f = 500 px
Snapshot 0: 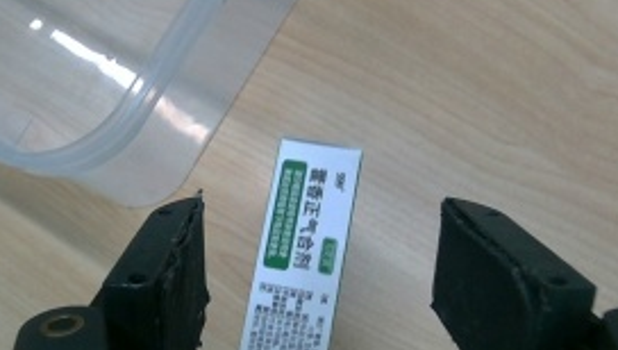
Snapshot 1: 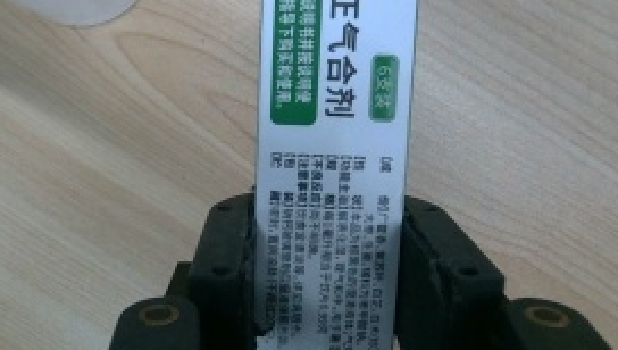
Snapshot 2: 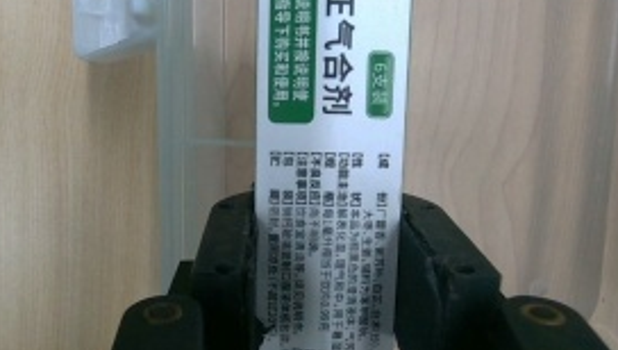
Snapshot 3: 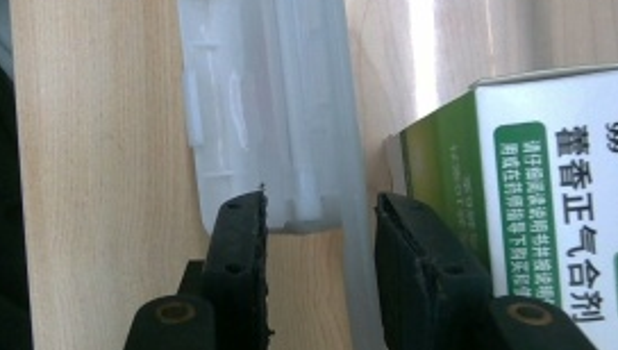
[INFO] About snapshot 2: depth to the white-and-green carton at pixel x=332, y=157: 9.3 cm
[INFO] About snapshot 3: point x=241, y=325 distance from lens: 7.3 cm
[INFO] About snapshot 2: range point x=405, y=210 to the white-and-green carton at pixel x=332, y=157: 1.9 cm
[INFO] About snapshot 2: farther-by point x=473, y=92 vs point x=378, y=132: 13.2 cm
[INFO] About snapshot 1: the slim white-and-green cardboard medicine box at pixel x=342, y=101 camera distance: 9.2 cm
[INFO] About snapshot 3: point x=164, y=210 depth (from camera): 18.1 cm
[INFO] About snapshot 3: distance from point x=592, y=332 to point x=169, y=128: 14.6 cm
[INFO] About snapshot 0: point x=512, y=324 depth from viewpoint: 7.6 cm
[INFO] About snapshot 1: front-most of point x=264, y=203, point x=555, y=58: point x=264, y=203
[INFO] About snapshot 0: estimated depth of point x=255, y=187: 25.7 cm
